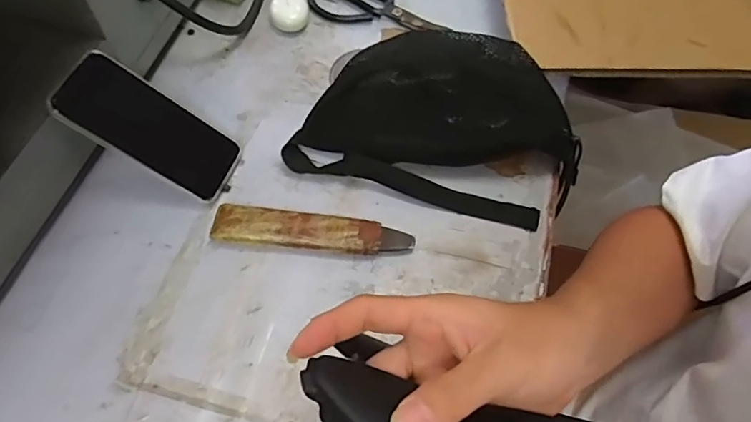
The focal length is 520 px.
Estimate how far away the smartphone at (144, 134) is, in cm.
49.5
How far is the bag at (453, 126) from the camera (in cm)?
51.3
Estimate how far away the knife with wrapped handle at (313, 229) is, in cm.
49.2
